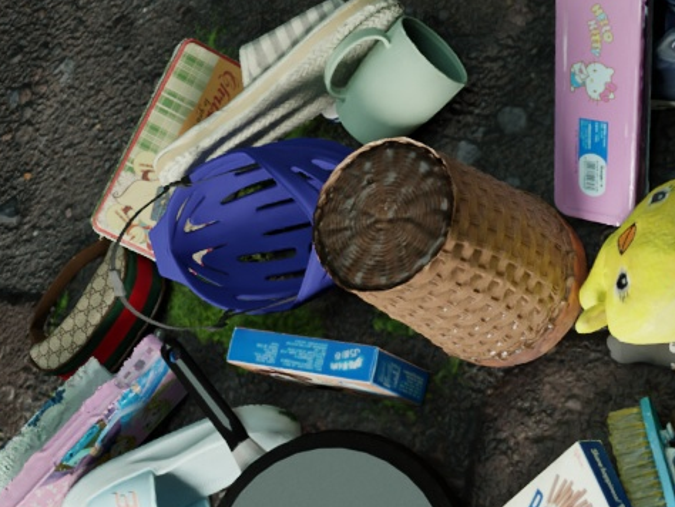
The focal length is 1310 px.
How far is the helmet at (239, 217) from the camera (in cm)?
111.8
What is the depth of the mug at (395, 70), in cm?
116.6
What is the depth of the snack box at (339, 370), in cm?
111.8
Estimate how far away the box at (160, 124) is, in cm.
124.6
